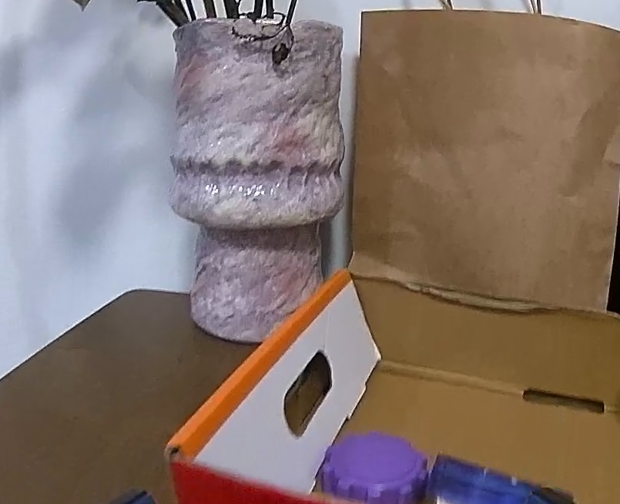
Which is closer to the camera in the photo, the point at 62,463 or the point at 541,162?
the point at 62,463

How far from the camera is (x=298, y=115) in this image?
0.390 m

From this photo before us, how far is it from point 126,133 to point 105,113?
0.034 m

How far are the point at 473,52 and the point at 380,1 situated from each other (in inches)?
4.17

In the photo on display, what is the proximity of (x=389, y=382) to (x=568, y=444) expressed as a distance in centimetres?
12.8

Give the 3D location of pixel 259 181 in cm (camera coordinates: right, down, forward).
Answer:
(-3.4, -4.9, 39.3)

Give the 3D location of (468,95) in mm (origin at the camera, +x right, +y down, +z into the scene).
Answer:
(114, -119, 403)

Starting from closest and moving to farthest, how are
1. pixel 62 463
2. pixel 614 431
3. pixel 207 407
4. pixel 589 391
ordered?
pixel 207 407 < pixel 62 463 < pixel 614 431 < pixel 589 391

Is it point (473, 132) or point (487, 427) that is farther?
point (473, 132)

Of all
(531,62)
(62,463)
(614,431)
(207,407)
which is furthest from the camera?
(531,62)

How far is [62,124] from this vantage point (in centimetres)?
56.9

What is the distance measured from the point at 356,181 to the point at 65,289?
369mm

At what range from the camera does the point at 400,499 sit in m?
0.248

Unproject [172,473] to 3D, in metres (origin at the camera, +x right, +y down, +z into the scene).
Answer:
(-0.049, 0.075, 0.186)

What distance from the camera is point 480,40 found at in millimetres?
395

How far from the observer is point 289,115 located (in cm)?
38.5

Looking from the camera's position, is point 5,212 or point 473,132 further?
point 5,212

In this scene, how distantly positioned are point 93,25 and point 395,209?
14.33 inches

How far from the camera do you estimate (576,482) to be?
0.279 m

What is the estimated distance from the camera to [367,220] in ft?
1.500

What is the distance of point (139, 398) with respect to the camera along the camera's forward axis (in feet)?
1.169

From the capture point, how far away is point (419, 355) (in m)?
0.389

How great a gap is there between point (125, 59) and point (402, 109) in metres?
0.284
